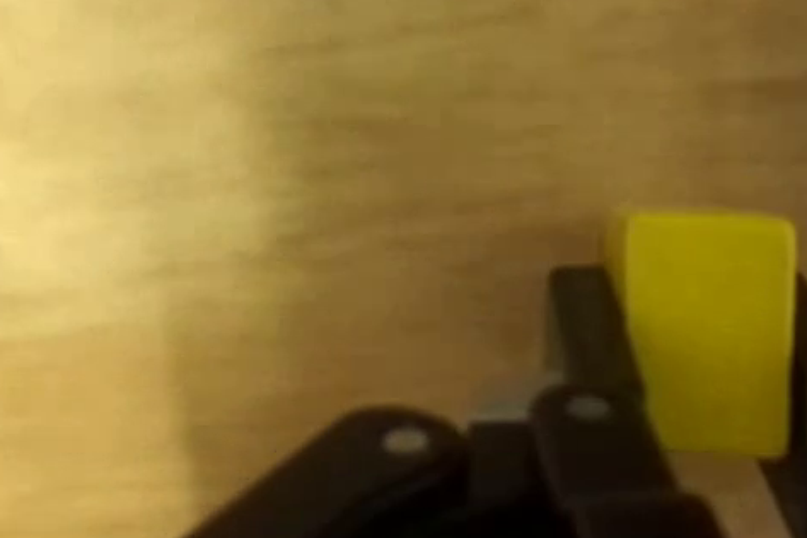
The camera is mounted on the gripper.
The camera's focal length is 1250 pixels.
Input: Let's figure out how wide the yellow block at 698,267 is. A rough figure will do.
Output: roughly 0.02m
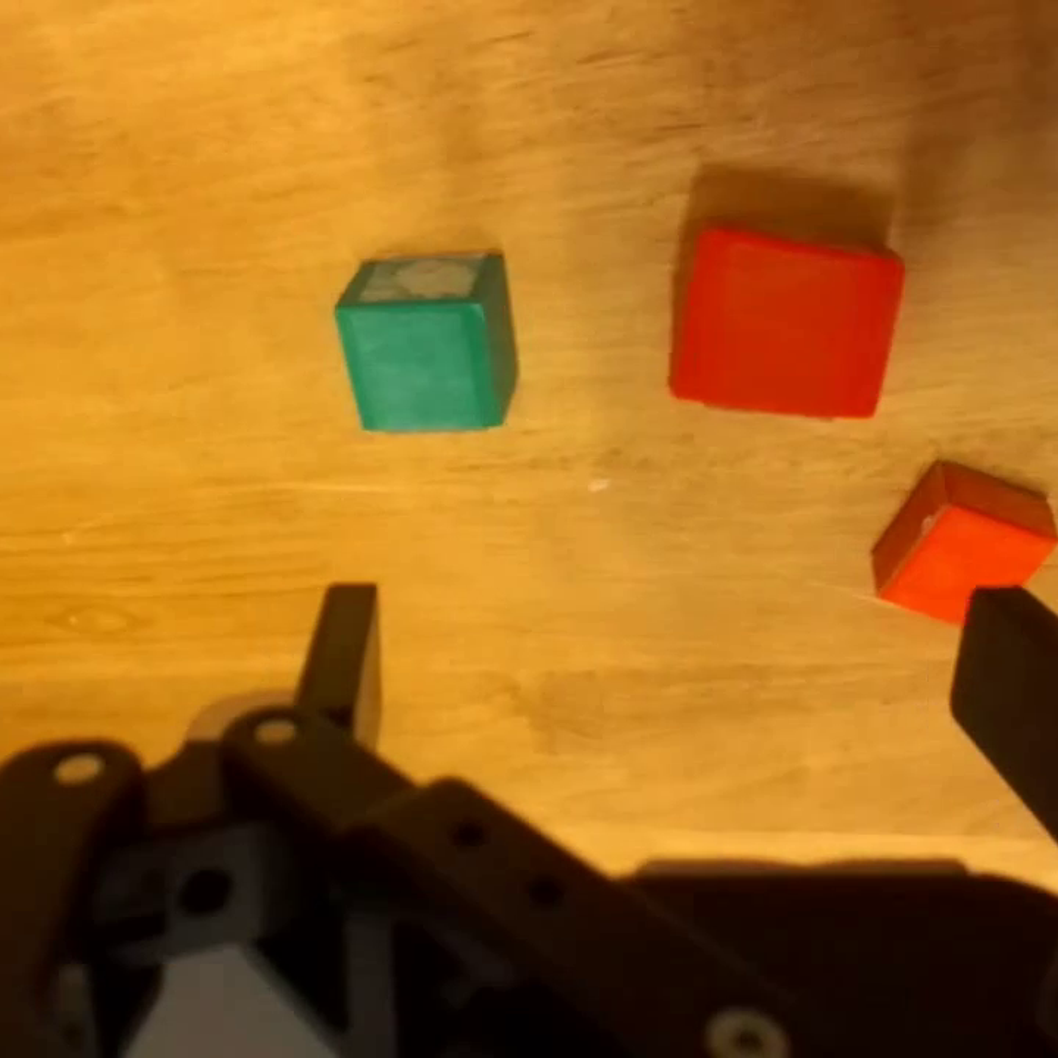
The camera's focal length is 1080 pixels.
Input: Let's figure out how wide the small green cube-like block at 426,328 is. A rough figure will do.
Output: roughly 0.04m
